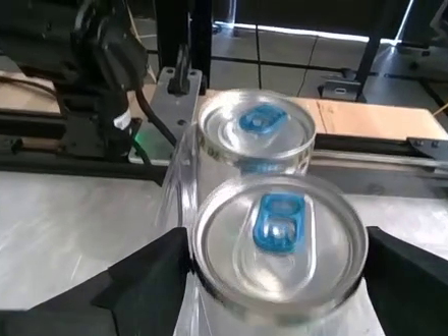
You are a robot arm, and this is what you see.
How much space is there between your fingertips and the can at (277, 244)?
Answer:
16 mm
